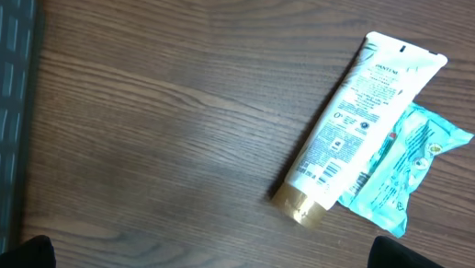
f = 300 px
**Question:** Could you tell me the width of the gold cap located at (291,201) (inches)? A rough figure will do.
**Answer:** 1 inch

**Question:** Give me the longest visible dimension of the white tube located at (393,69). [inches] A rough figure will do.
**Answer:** 8 inches

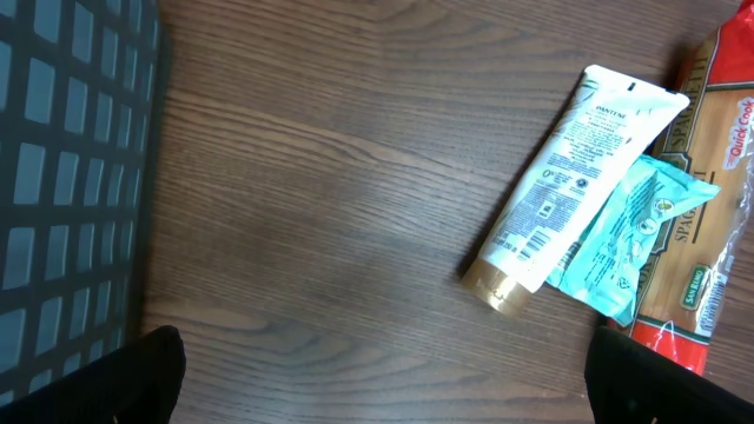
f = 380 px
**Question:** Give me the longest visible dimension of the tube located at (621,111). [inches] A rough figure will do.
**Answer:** 8 inches

